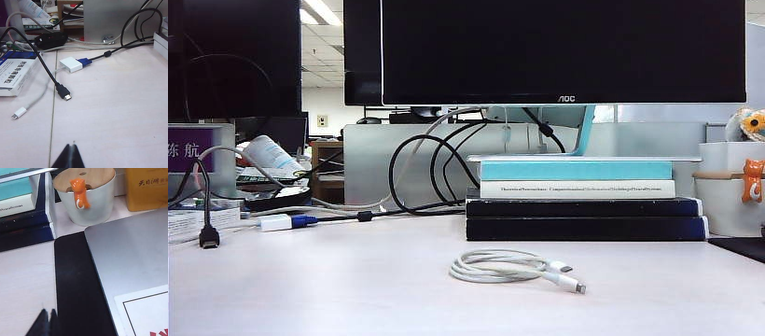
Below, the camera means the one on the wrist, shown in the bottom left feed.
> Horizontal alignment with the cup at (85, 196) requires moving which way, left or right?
Right.
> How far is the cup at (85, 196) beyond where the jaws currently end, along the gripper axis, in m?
About 0.229 metres.
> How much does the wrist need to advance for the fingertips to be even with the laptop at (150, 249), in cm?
About 15.0 centimetres.
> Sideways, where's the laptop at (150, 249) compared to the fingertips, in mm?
Right by 106 millimetres.
